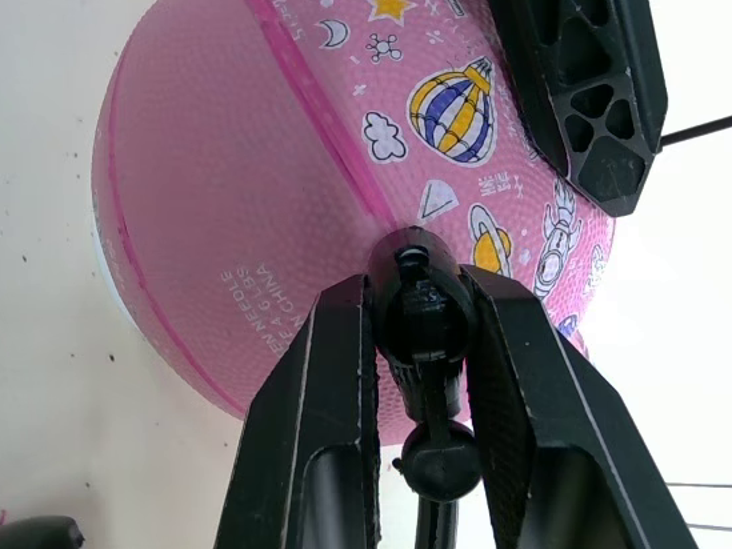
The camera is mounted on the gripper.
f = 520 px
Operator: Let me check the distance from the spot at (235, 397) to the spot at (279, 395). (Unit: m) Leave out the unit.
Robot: 0.070
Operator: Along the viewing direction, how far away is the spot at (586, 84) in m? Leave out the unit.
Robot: 0.101
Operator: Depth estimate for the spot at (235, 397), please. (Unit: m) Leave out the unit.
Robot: 0.132
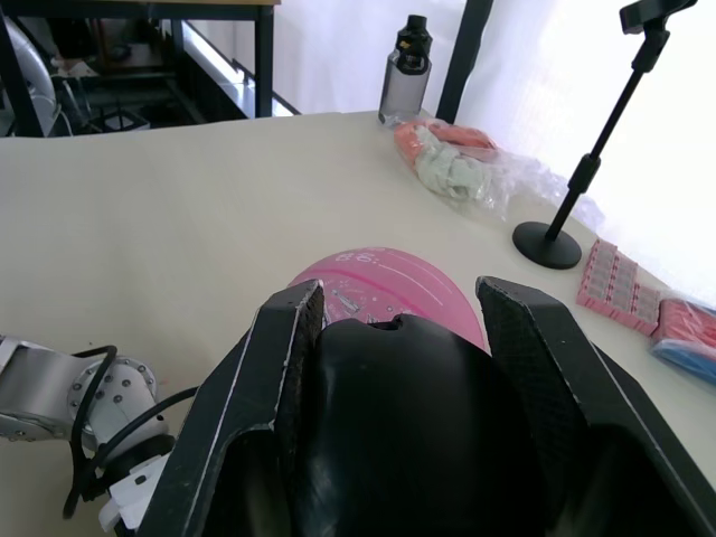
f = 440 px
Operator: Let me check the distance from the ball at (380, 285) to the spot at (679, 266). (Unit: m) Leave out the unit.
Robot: 0.664
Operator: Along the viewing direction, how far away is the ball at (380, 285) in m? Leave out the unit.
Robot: 0.295
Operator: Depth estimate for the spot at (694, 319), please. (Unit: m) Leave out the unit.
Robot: 0.537
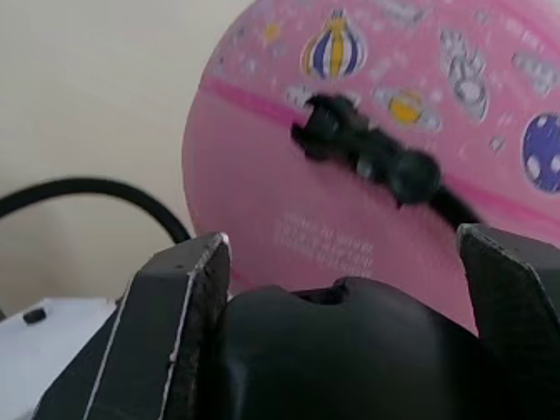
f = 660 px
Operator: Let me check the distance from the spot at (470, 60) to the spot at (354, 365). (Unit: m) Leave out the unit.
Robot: 0.156
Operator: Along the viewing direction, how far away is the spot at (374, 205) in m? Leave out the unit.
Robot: 0.198
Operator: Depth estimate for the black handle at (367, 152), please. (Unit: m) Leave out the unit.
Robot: 0.179
